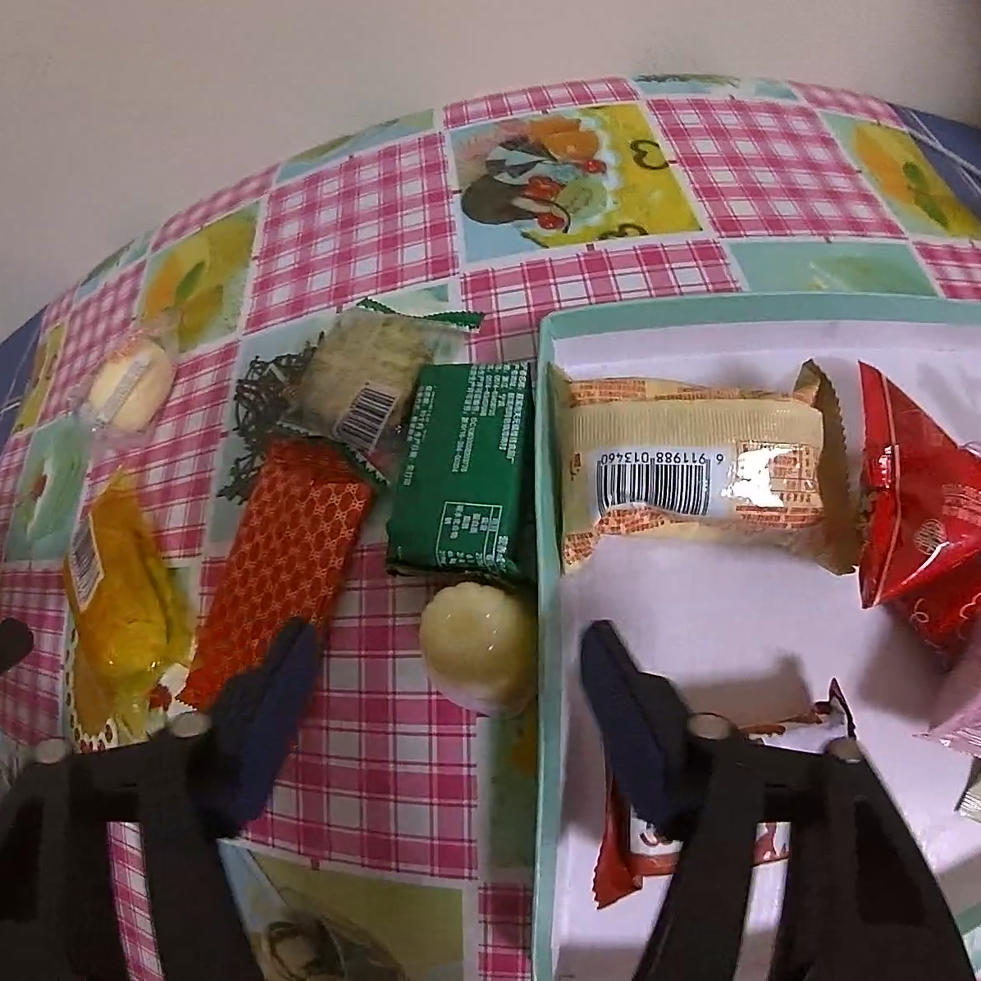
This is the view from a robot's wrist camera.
For a 2 centimetres opening, is the round yellow snack narrow enough? Answer yes or no.
no
I want to know how far the long tan snack pack at (x=698, y=473) is from the camera. Use centimetres.
11.9 centimetres, roughly.
Can you see whether the round yellow snack or the orange patterned pack at (x=280, y=563) is farther from the camera?
The orange patterned pack is the farther one.
What's the camera depth reading for the green pack at (x=468, y=481)? Use centimetres.
It's roughly 15.6 centimetres from the lens.
At what distance from the camera does the small red wrapper appear? Use centimetres.
10.0 centimetres.
For this image, determine the depth of the pale cracker pack at (x=370, y=375). Use centimetres.
Around 19.1 centimetres.
